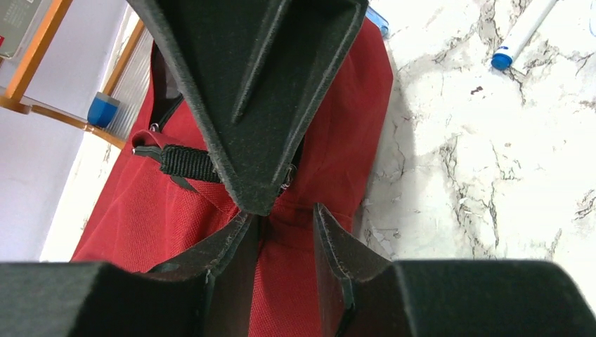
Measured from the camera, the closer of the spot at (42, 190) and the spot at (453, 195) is the spot at (453, 195).
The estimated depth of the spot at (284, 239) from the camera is 165 mm.
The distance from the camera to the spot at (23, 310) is 31 mm.
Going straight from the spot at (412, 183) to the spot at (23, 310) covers 258 mm.
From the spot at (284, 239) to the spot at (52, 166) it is 572 mm.
